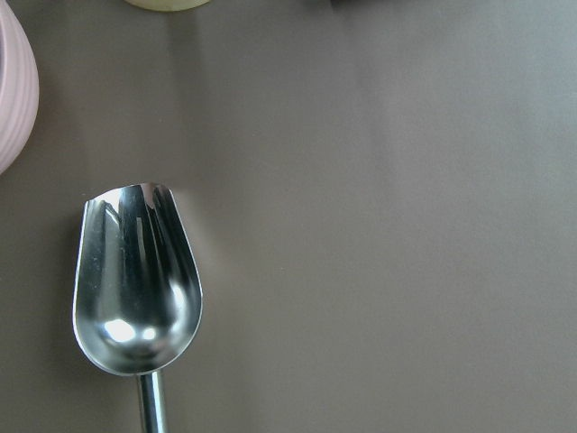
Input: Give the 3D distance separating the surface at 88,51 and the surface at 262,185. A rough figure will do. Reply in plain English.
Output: About 19cm apart.
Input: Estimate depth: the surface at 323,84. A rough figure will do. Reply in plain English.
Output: Its depth is about 36cm.
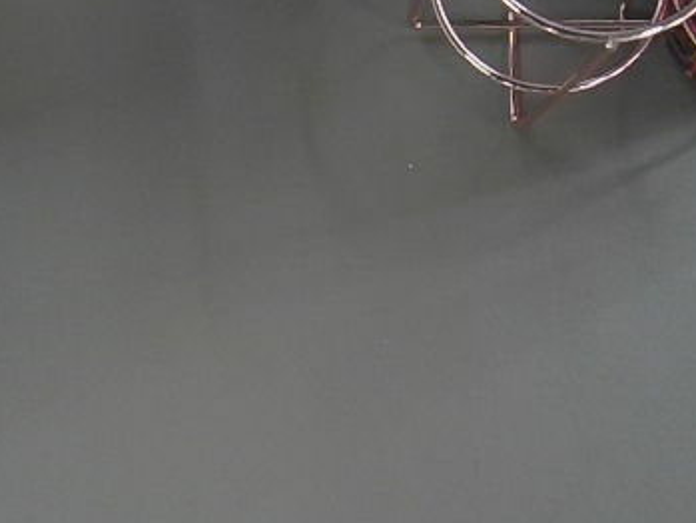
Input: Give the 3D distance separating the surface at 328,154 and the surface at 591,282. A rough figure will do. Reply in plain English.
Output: About 12cm apart.
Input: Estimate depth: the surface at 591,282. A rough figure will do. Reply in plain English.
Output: Its depth is about 38cm.
